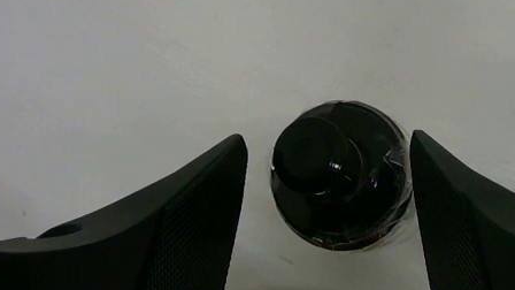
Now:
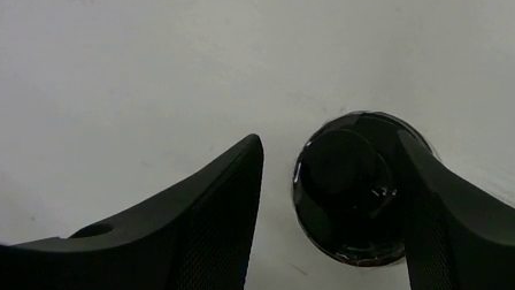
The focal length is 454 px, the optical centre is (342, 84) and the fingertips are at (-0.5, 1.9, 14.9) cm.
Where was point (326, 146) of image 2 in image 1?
[297, 133]
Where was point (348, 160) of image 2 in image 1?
[319, 146]
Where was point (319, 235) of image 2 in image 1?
[297, 221]
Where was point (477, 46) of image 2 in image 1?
[457, 39]
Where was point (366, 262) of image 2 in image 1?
[341, 246]
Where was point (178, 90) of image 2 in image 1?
[168, 87]
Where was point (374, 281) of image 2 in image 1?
[356, 266]
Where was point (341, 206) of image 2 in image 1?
[314, 191]
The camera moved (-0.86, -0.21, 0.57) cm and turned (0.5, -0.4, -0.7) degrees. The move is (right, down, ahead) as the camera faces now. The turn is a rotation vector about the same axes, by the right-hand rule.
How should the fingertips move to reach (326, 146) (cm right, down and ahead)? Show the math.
In image 1: (297, 133)
Lens distortion: small
Without the rotation = (297, 133) rotated by (-0.5, 0.4, 0.7) degrees = (300, 136)
Parallax in x = 300 - 326 = -26 px
Pixels from centre = 300 - 342 = -42 px
Depth = (focal length * move right - pixels from centre * move ahead) / parallax = (454 * (-0.86) - (-42) * 0.57) / (-26) = (-390.44 - (-23.94)) / (-26) = -366.5 / (-26) = 14.1 cm
Right of the camera = (x - centre x) * depth / focal length = (326 - 342) * 14.1 / 454 = -0.5 cm
Down from the camera = (y - centre y) * depth / focal length = (146 - 84) * 14.1 / 454 = 1.9 cm
Offset = (right, down, depth) - fingertips = (-0.5, 1.9, 14.1) - (-0.5, 1.9, 14.9) = (0.0, 0.0, -0.8) cm
Between the fingers? yes
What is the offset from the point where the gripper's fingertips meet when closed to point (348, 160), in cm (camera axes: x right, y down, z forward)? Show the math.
In image 1: (319, 146)
Lens distortion: small
Without the rotation = (319, 146) rotated by (-0.5, 0.4, 0.7) degrees = (321, 150)
Parallax in x = 321 - 348 = -27 px
Pixels from centre = 321 - 342 = -21 px
Depth = (focal length * move right - pixels from centre * move ahead) / parallax = (454 * (-0.86) - (-21) * 0.57) / (-27) = (-390.44 - (-11.97)) / (-27) = -378.47 / (-27) = 14.0 cm
Right of the camera = (x - centre x) * depth / focal length = (348 - 342) * 14.0 / 454 = 0.2 cm
Down from the camera = (y - centre y) * depth / focal length = (160 - 84) * 14.0 / 454 = 2.3 cm
Offset = (right, down, depth) - fingertips = (0.2, 2.3, 14.0) - (-0.5, 1.9, 14.9) = (0.7, 0.4, -0.9) cm
Between the fingers? yes
